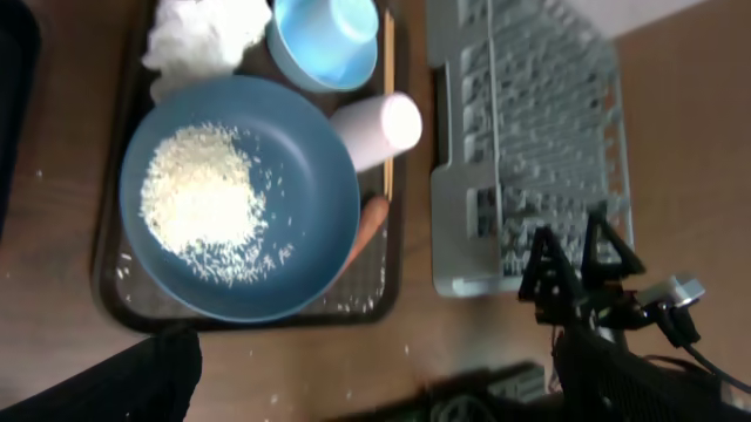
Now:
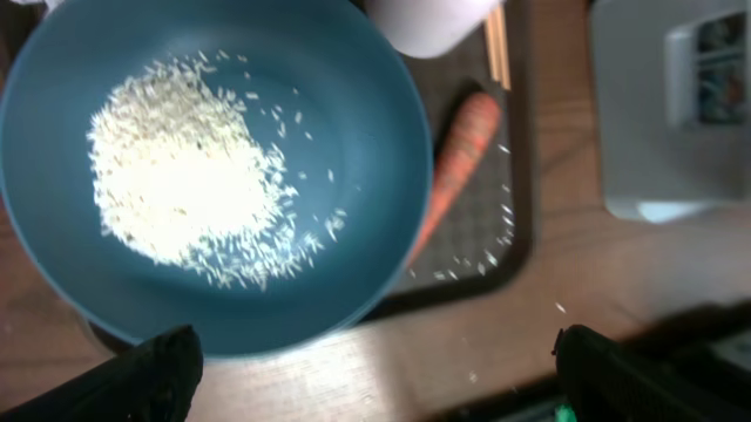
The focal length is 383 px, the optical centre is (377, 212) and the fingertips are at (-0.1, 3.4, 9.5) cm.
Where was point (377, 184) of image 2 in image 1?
[318, 234]
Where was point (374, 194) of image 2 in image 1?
[314, 240]
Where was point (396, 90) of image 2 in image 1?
[345, 179]
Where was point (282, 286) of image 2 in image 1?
[242, 288]
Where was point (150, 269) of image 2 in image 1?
[158, 251]
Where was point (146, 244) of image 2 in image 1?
[162, 232]
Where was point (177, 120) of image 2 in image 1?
[215, 158]
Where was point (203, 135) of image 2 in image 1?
[227, 172]
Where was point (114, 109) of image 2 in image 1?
[178, 140]
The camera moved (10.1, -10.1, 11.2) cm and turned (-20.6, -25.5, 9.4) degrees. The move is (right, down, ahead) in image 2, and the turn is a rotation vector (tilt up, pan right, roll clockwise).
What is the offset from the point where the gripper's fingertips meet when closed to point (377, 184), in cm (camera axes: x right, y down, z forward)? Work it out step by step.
Match in image 1: (318, 234)
Lens distortion: small
Corrected for the turn = (318, 234) rotated by (20.6, 25.5, -9.4) degrees = (487, 84)
Parallax in x = 487 − 377 = 110 px
Pixels from centre = 487 − 377 = 110 px
Depth = (focal length × move right − pixels from centre × move ahead) / parallax = (383 × 10.1 − 110 × 11.2) / 110 = (3868.3 − 1232) / 110 = 2636.3 / 110 = 24.0 cm
Right of the camera = (x − centre x) × depth / focal length = (377 − 377) × 24.0 / 383 = 0.0 cm
Down from the camera = (y − centre y) × depth / focal length = (184 − 212) × 24.0 / 383 = -1.8 cm
From the fingertips = (right, down, depth) − fingertips = (0.0, -1.8, 24.0) − (-0.1, 3.4, 9.5) = (0.1, -5.2, 14.5) cm
Is that point where the fingertips would close? no
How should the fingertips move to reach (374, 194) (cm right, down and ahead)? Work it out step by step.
Match in image 1: (314, 240)
Lens distortion: small
Corrected for the turn = (314, 240) rotated by (20.6, 25.5, -9.4) degrees = (484, 92)
Parallax in x = 484 − 374 = 110 px
Pixels from centre = 484 − 377 = 107 px
Depth = (focal length × move right − pixels from centre × move ahead) / parallax = (383 × 10.1 − 107 × 11.2) / 110 = (3868.3 − 1198.4) / 110 = 2669.9 / 110 = 24.3 cm
Right of the camera = (x − centre x) × depth / focal length = (374 − 377) × 24.3 / 383 = -0.2 cm
Down from the camera = (y − centre y) × depth / focal length = (194 − 212) × 24.3 / 383 = -1.1 cm
From the fingertips = (right, down, depth) − fingertips = (-0.2, -1.1, 24.3) − (-0.1, 3.4, 9.5) = (-0.1, -4.5, 14.8) cm
Is that point where the fingertips would close? no
